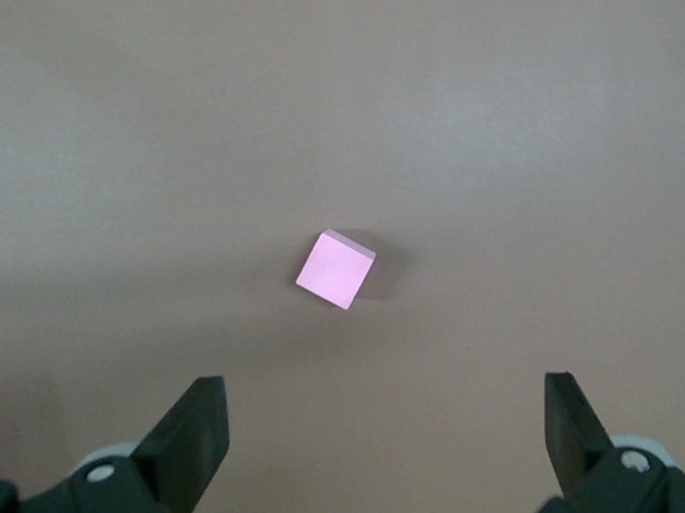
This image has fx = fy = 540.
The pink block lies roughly 16.2 inches from the fingertips.
